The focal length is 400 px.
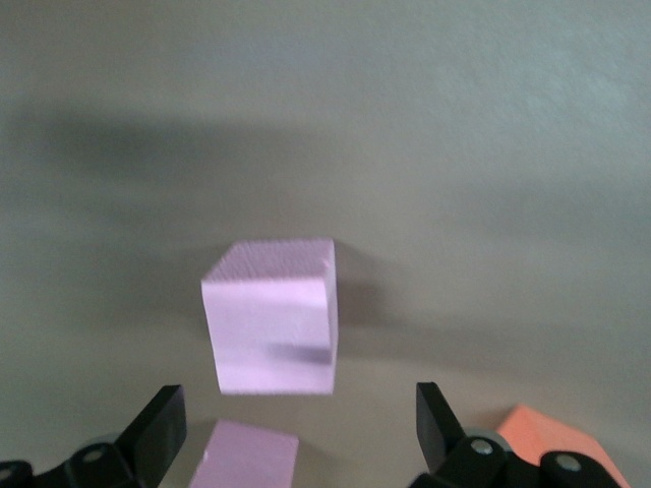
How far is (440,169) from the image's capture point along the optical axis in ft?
0.71

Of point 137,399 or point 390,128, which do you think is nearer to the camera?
point 390,128

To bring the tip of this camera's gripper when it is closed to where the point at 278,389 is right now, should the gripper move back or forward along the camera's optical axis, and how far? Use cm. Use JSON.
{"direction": "forward", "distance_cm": 3.3}

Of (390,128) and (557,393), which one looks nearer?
(390,128)

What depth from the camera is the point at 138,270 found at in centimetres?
25.0

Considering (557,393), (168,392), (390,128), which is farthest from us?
(557,393)

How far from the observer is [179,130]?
0.22m

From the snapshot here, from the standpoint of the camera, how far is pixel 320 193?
0.23m

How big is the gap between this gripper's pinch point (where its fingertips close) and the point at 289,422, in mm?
133

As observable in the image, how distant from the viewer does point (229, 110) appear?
0.21 m

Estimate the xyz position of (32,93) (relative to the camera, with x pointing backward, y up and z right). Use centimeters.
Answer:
(-22.0, 8.6, -16.7)

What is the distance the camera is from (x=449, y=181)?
21.7 cm

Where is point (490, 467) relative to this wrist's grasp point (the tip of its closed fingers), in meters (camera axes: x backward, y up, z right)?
(0.068, 0.005, 0.051)

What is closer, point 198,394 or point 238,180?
point 238,180

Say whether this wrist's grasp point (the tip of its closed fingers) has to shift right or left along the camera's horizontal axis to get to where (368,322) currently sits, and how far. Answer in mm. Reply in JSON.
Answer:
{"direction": "right", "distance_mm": 37}

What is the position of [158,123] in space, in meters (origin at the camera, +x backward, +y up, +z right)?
(-0.220, 0.069, -0.095)

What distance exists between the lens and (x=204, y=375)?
27.2 cm

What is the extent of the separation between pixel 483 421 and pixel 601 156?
18.1 centimetres

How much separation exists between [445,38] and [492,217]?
98 mm

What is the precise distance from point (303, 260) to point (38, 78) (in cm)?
18.0

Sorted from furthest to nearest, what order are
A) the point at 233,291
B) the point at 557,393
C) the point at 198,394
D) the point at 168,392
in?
the point at 198,394 > the point at 557,393 > the point at 233,291 > the point at 168,392

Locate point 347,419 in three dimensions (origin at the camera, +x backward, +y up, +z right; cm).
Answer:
(-27.4, -12.1, 1.4)

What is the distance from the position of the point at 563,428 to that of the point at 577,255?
0.12 m

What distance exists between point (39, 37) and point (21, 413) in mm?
267

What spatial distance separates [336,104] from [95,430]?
0.30 meters

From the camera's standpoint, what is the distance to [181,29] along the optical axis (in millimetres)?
203

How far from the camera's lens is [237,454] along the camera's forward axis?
273 mm
